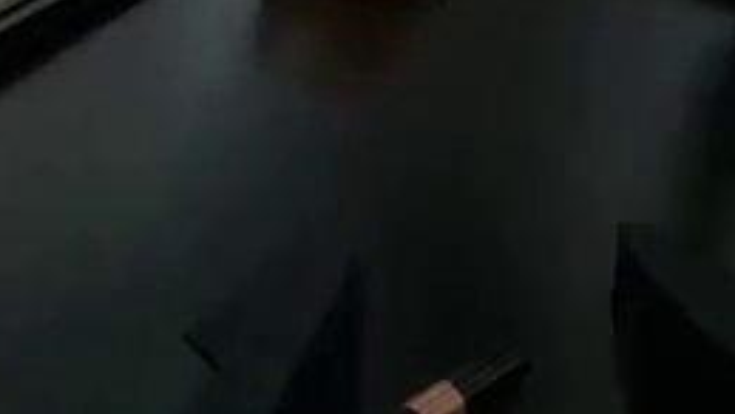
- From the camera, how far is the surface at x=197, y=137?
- 405 mm from the camera.
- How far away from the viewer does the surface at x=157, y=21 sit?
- Estimated at 478 mm.
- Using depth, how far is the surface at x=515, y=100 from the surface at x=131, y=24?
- Looks like 201 mm.
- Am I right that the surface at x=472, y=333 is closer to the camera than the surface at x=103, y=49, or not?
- Yes
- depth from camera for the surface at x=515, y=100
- 458 mm.
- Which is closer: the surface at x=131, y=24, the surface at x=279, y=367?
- Going with the surface at x=279, y=367.
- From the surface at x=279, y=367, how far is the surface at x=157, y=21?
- I get 433 mm.
